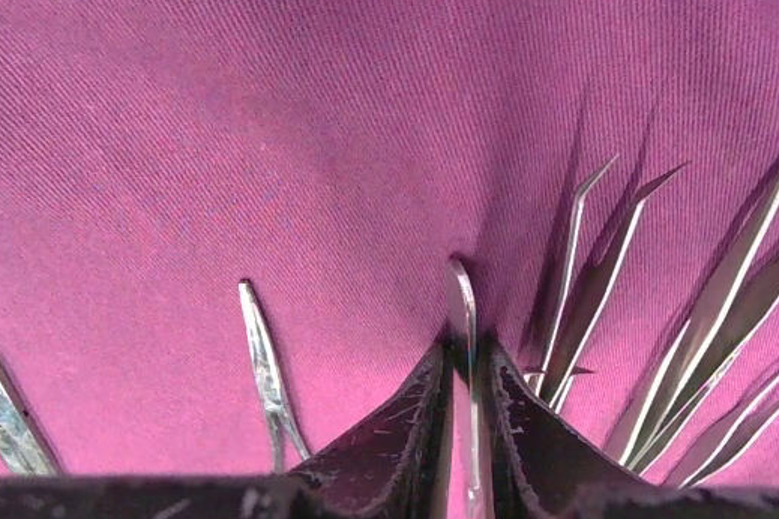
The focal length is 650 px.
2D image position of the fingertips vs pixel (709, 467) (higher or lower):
Higher.
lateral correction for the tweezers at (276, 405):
Left.
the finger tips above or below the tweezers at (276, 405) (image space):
Above.
